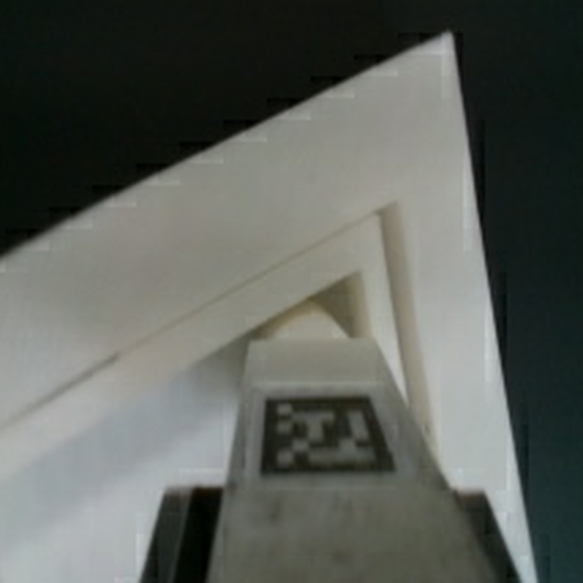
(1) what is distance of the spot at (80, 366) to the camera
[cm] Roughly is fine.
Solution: Approximately 10 cm.
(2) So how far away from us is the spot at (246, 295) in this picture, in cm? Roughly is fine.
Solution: Approximately 11 cm.
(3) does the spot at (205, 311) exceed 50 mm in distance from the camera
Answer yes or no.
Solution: Yes.
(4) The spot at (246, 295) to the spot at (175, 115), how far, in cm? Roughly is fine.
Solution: Approximately 5 cm.
